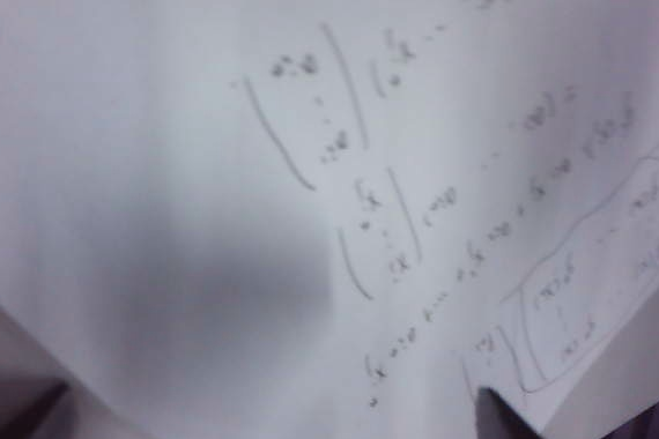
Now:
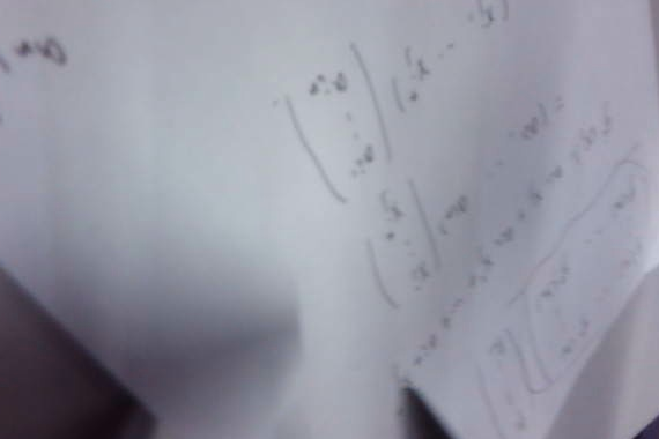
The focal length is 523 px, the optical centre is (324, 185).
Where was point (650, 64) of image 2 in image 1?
out of view
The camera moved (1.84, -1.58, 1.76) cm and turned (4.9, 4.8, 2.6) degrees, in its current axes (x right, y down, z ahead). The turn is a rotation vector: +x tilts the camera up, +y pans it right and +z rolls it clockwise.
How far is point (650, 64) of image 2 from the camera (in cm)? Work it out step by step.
Match in image 1: out of view, so can't triangulate
Depth ~ 20.4 cm
